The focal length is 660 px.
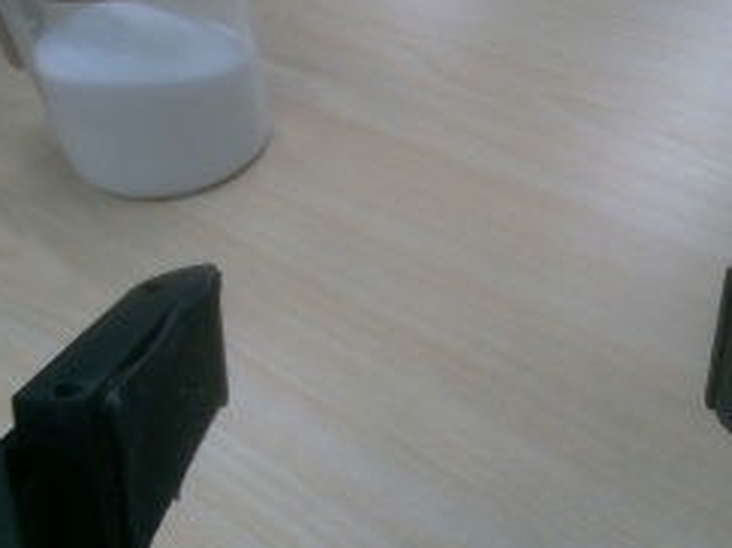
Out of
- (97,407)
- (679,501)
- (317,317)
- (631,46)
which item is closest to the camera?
(97,407)

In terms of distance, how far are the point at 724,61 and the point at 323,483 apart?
0.910 feet

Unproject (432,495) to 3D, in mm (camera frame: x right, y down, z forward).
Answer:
(17, 55, 163)

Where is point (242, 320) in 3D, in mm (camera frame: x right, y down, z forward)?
(-38, 14, 205)

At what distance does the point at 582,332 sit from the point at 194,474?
0.382 feet

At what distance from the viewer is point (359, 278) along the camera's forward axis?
0.21 metres

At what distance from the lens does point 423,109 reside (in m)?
0.28

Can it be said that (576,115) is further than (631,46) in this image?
No

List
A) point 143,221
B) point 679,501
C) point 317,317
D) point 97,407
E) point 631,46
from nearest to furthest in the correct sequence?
point 97,407 → point 679,501 → point 317,317 → point 143,221 → point 631,46

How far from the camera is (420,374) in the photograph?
187 millimetres

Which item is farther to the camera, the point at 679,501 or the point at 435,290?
the point at 435,290

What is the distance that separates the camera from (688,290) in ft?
0.67

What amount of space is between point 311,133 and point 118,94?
0.270 ft

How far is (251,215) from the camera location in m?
0.24

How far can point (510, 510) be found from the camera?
0.521 feet

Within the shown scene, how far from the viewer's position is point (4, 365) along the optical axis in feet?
0.65

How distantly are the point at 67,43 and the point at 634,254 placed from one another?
194 millimetres

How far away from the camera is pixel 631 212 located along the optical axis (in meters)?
0.23

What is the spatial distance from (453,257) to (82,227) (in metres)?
0.13

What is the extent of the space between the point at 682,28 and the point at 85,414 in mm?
356

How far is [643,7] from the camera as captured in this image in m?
0.35

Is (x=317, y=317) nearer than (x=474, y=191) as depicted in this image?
Yes

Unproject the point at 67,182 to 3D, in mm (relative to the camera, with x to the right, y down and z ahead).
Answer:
(-115, -36, 259)
